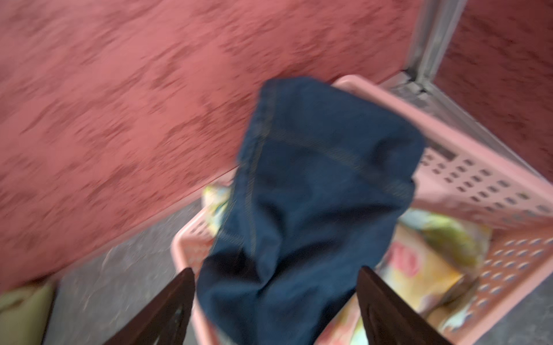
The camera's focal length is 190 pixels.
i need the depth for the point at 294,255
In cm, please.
Estimated at 23.8 centimeters.
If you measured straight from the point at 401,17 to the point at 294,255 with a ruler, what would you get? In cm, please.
That's roughly 34.3 centimeters.
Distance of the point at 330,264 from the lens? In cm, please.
The point at 330,264 sits about 20.1 centimeters away.
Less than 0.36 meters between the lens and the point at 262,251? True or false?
true
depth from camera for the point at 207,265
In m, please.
It's 0.256 meters away.
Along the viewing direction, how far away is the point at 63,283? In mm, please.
About 445 millimeters.
